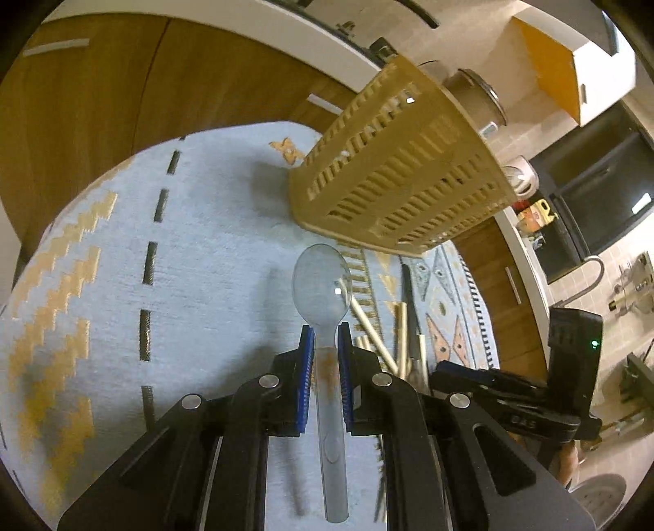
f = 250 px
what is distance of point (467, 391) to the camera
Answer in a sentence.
The camera is separated from point (467, 391) by 16.5 cm.
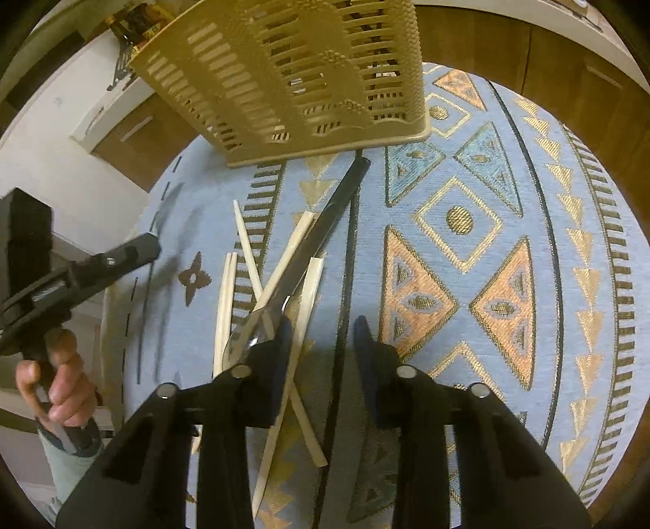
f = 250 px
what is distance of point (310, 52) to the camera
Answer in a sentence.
The camera is separated from point (310, 52) by 9.9 cm.
